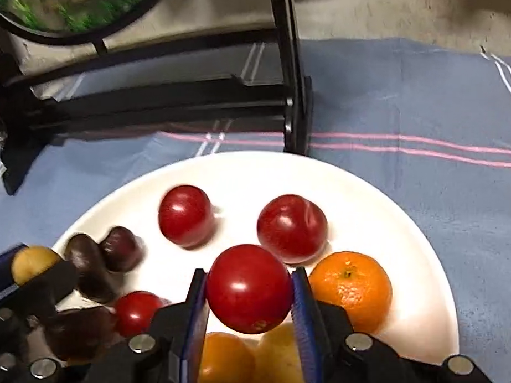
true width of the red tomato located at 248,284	3.0 cm.
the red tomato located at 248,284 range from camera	10.2 cm.
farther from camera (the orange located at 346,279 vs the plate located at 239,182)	The plate.
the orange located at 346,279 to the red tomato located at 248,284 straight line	6.7 cm.
